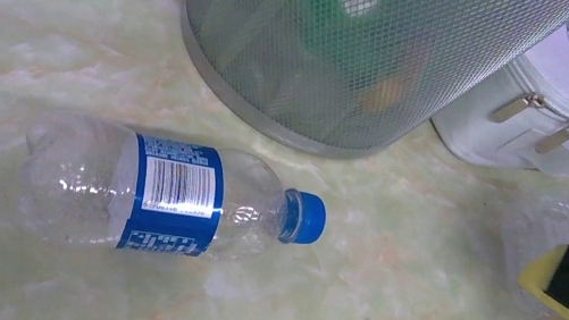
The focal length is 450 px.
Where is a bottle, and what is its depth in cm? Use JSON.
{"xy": [106, 185], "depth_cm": 19.1}
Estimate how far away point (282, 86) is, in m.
0.277
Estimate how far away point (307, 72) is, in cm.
26.1
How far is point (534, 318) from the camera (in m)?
0.346
